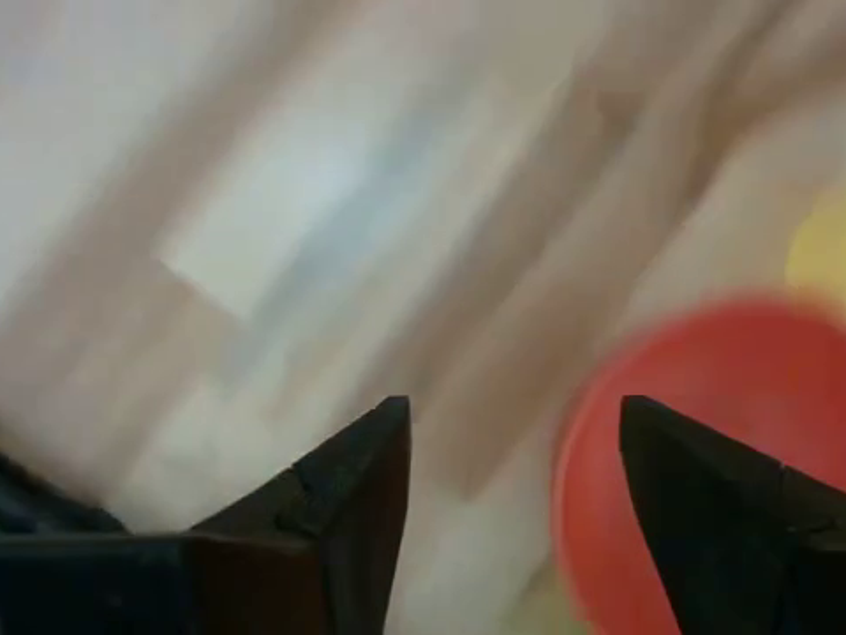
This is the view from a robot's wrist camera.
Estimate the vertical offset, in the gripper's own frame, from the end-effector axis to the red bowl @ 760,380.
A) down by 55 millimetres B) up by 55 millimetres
A
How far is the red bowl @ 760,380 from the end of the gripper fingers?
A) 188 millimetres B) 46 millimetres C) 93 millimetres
A
